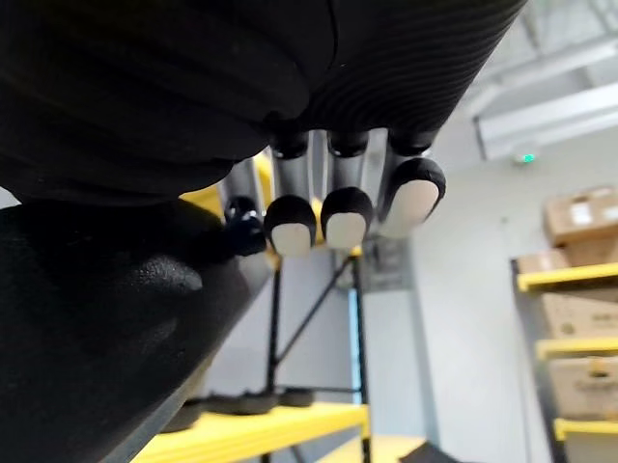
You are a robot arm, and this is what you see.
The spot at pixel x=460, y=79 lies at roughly seven centimetres from the camera.
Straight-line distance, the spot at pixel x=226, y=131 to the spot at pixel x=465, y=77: six centimetres.
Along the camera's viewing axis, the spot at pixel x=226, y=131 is six centimetres out.
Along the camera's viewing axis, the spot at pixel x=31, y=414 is seven centimetres out.
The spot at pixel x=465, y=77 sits seven centimetres from the camera.
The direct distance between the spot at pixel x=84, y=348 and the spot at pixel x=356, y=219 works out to ten centimetres.
